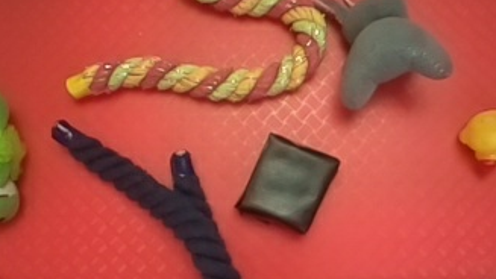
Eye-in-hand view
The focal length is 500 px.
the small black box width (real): 4.3 cm
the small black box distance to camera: 29.4 cm
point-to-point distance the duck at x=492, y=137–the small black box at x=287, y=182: 12.4 cm
